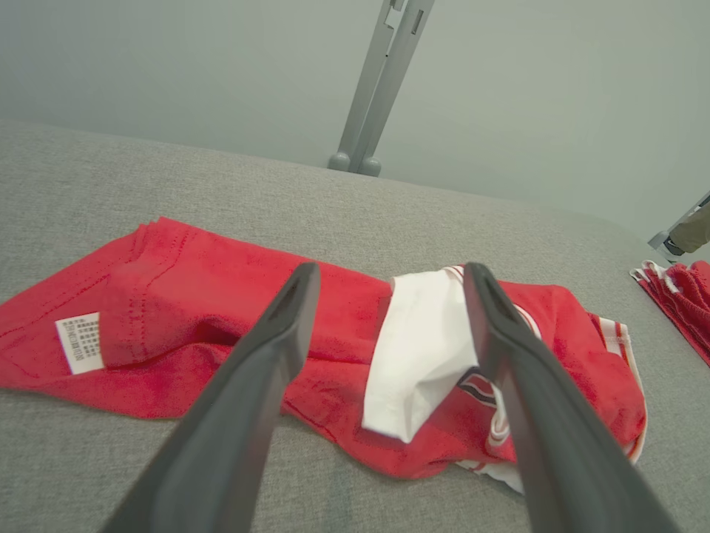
Prompt: What is the direct line distance between the surface at [80, 20] and the surface at [347, 428]?
Options: 60.0 cm | 39.6 cm
Response: 60.0 cm

Prompt: is the surface at [669, 349] closer than 60 cm to the camera
Options: Yes | No
Response: Yes

Prompt: Distance of the surface at [441, 347] from the lens?
Options: 11.4 cm | 18.7 cm
Response: 18.7 cm

Prompt: which is deeper the surface at [75, 229] or the surface at [347, 428]
Options: the surface at [347, 428] | the surface at [75, 229]
Response: the surface at [75, 229]

Prompt: What distance is the surface at [80, 20] from the camera at?
Options: 45.5 cm | 95.6 cm
Response: 45.5 cm

Prompt: Give the 3D distance separating the surface at [75, 229] and the surface at [613, 282].
Options: 24.9 cm | 49.6 cm
Response: 49.6 cm

Prompt: In this picture, how far from the camera is the surface at [325, 500]?
Options: 38.1 cm | 25.0 cm | 10.8 cm | 16.4 cm
Response: 16.4 cm

